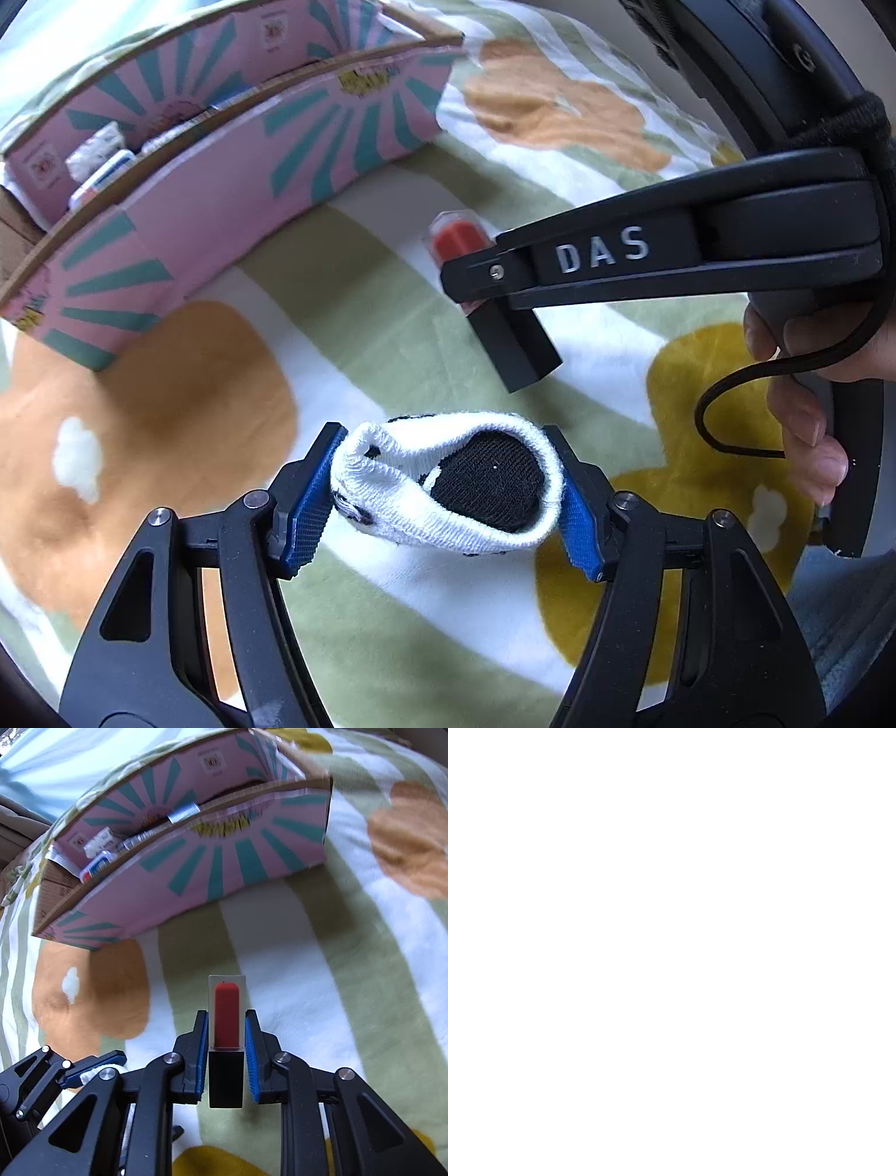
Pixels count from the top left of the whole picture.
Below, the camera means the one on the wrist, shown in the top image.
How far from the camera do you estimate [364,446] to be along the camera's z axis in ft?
0.28

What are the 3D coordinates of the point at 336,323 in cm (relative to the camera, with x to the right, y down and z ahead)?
(-5.7, -2.0, 17.9)

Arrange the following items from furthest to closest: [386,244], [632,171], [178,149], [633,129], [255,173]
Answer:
1. [633,129]
2. [632,171]
3. [386,244]
4. [255,173]
5. [178,149]

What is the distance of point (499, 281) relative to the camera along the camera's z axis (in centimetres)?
10.8

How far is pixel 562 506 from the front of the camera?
0.282 ft

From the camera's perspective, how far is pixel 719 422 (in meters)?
0.18

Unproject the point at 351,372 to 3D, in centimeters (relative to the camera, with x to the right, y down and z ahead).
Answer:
(-4.8, 0.4, 17.1)

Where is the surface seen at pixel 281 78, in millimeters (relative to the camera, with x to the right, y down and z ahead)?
(-66, -111, 96)

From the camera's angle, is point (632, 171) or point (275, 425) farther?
point (632, 171)

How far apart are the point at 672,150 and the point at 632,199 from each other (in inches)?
16.98

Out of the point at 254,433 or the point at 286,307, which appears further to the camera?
the point at 286,307

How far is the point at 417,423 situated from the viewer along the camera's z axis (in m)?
0.09

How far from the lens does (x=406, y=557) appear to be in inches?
5.46

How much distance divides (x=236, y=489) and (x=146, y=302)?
10.0 cm

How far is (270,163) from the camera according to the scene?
0.13m

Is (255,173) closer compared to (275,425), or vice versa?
(255,173)

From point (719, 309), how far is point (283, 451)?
31.3 cm

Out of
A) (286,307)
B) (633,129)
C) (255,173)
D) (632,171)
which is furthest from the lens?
(633,129)

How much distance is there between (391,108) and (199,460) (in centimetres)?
20.6

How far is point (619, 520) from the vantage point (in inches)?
2.73

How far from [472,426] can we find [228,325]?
0.488 feet

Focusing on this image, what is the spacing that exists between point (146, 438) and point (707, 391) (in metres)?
0.32

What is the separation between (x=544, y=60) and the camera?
345 mm
